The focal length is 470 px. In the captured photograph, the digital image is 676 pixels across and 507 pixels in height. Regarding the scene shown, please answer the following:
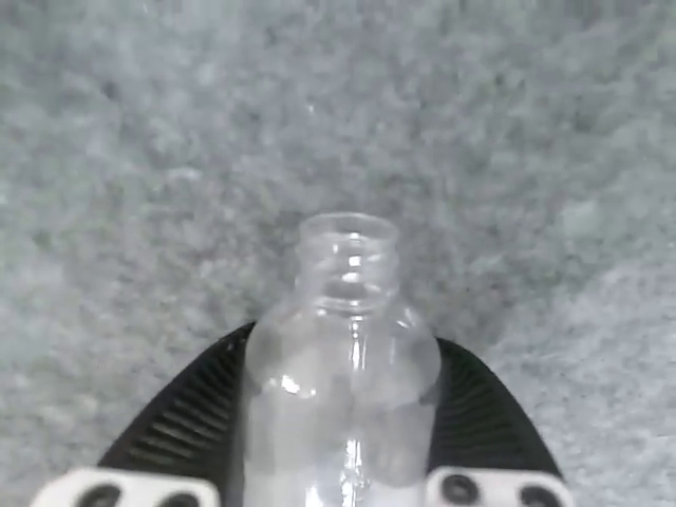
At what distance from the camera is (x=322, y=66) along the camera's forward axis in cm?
10.7

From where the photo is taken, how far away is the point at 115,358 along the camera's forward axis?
13.8 centimetres

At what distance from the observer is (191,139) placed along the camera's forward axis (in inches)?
4.49

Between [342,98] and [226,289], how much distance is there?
0.193 feet

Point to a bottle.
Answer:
(346, 264)

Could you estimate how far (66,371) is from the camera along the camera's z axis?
140 mm

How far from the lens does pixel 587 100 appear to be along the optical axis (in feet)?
0.354

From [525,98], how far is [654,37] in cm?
2.9

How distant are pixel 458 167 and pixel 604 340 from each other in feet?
0.214

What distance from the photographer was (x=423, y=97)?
4.29 inches

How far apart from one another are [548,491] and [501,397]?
0.022 meters

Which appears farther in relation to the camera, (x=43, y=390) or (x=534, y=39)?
(x=43, y=390)

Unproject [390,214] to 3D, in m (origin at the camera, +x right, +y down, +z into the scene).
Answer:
(0.011, -0.010, 0.120)

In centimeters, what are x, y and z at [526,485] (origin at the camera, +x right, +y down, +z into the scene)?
(2.9, 3.8, 7.9)

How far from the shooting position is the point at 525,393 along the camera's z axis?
14.1 centimetres

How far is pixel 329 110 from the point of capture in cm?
11.1
